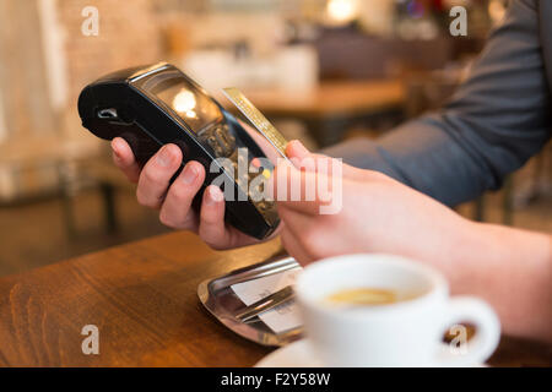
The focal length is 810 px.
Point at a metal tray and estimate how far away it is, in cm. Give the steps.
Position in the image: (233, 304)
Endpoints: (214, 278), (296, 339)
Size in the image = sqrt((296 - 214)**2 + (339 - 278)**2) = 102 px
Real size ~ 7.6 cm
Distance from the camera = focal length * real size / size in the image = 810 * 7.6 / 102 = 60.4 cm
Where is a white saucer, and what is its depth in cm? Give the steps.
Position in the image: (302, 357)
Endpoints: (258, 361), (486, 366)
Size in the image = sqrt((486 - 258)**2 + (366 - 361)**2) = 228 px
Real size ~ 14.0 cm
Distance from the camera = focal length * real size / size in the image = 810 * 14.0 / 228 = 49.7 cm
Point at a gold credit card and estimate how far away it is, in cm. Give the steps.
Position in the image: (256, 119)
Endpoints: (227, 87), (287, 158)
Size in the image = sqrt((287 - 227)**2 + (158 - 87)**2) = 93 px
Real size ~ 6.6 cm
Distance from the camera = focal length * real size / size in the image = 810 * 6.6 / 93 = 57.5 cm
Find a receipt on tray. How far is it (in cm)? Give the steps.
Position in the image: (268, 288)
Endpoints: (253, 279), (298, 326)
Size in the image = sqrt((298 - 253)**2 + (326 - 279)**2) = 65 px
Real size ~ 4.8 cm
Distance from the camera = focal length * real size / size in the image = 810 * 4.8 / 65 = 59.8 cm
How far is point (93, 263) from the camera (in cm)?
69.6
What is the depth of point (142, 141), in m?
0.662
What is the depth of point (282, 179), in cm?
51.4
